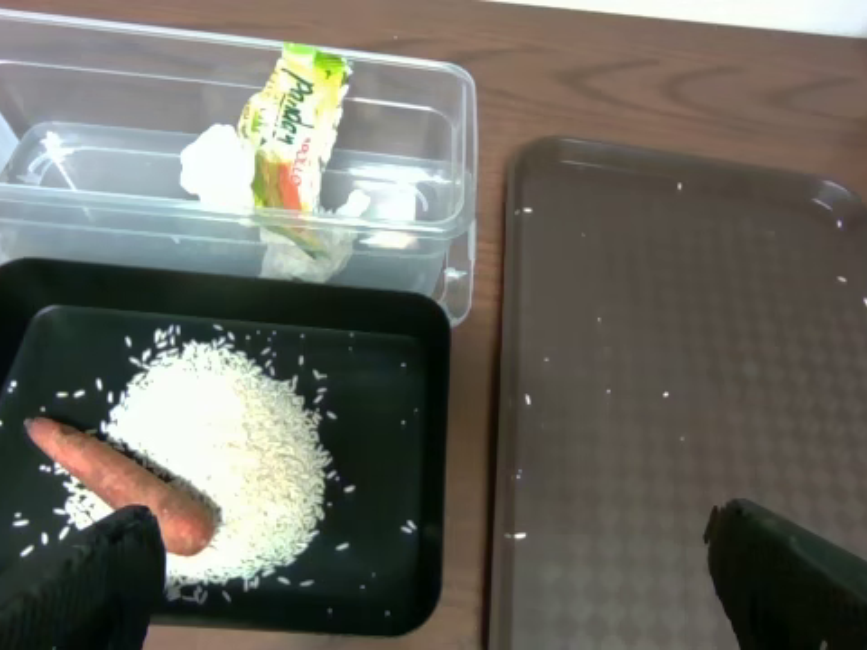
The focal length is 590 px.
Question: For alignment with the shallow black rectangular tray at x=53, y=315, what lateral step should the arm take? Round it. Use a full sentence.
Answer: I need to move sideways to line up with the shallow black rectangular tray at x=53, y=315, and the move is 0.24 m left.

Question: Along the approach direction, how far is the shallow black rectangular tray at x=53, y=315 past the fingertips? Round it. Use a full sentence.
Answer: In the pointing direction, the distance still to close between the jaws and the shallow black rectangular tray at x=53, y=315 is 0.26 m.

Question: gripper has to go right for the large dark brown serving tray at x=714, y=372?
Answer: yes

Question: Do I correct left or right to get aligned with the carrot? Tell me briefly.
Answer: The carrot is positioned to the gripper's left.

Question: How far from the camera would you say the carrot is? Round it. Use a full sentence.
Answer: From the viewpoint of this photo, the carrot is 0.31 m away.

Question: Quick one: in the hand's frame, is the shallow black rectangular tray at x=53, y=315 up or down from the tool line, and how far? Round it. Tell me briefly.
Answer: It's 0.08 m down in the gripper's frame.

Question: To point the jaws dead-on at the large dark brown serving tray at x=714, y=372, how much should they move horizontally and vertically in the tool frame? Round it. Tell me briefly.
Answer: You'd move 0.19 m right and 0.13 m down.

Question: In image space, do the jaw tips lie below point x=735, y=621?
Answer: No.

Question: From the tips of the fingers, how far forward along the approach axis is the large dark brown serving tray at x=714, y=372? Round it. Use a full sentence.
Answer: The forward distance from the fingertips along the approach axis to the large dark brown serving tray at x=714, y=372 is 0.27 m.

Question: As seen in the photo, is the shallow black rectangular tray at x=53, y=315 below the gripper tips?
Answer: No.

